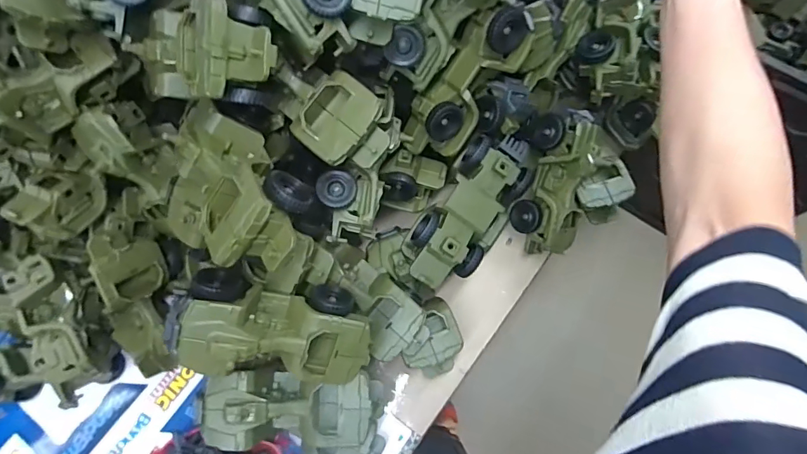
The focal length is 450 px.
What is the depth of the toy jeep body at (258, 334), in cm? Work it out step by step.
Edges: (173, 327), (369, 338)
True span ≈ 19.2 cm
Span in the image = √((369 − 173)² + (338 − 327)²) = 196 px
Distance from the camera = focal length × true span / span in the image = 450 × 19.2 / 196 = 44.1 cm
